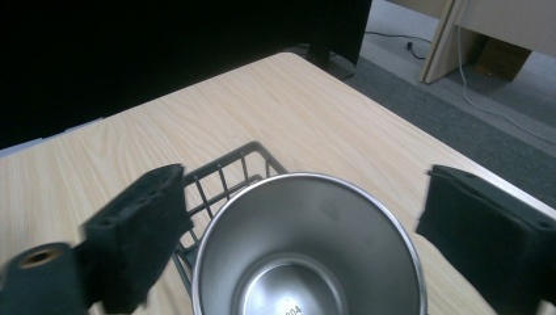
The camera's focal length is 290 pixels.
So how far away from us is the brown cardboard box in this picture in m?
The z-distance from the camera to the brown cardboard box is 1.508 metres.
